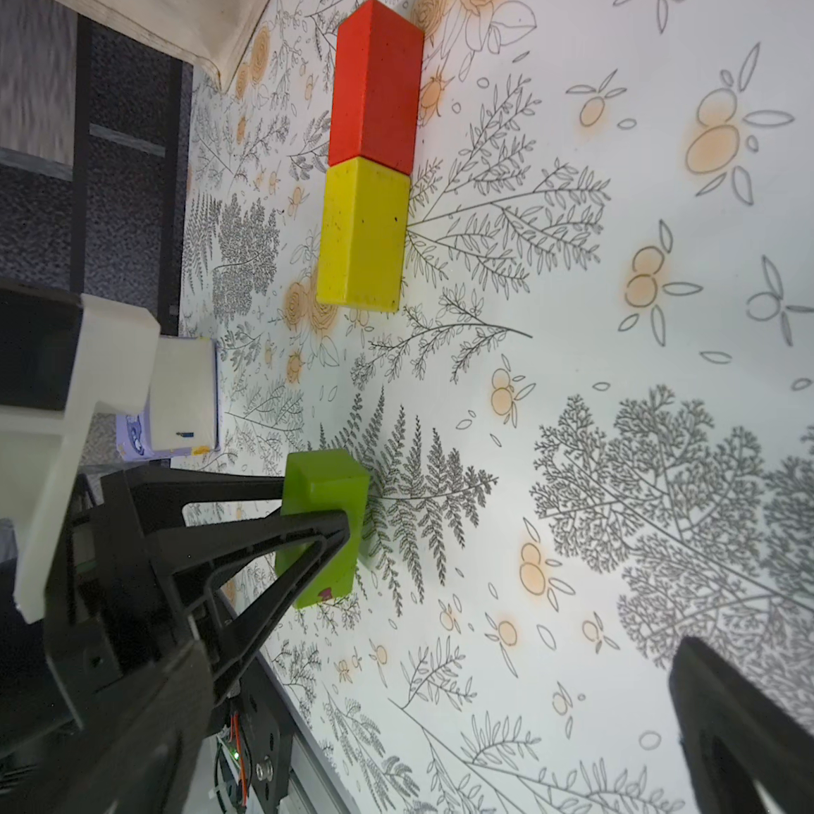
[request] Relative to the fingertips, is the yellow block at (364, 189) or the green block at (325, 477) nearer?
a: the green block b: the yellow block
[reply] a: the green block
[request] How much more must the gripper move forward for its fingers to be level with the red block at (378, 66)?
a: 10 centimeters b: 18 centimeters
[reply] b: 18 centimeters
[request] In the wrist image, what vertical offset does the red block at (378, 66) have from the end effector's pointing axis?
a: up: 11 centimeters b: down: 11 centimeters
[reply] a: up: 11 centimeters
[request] Left of the end effector or right of it, where's the red block at (378, 66)?
a: left b: right
[reply] a: left
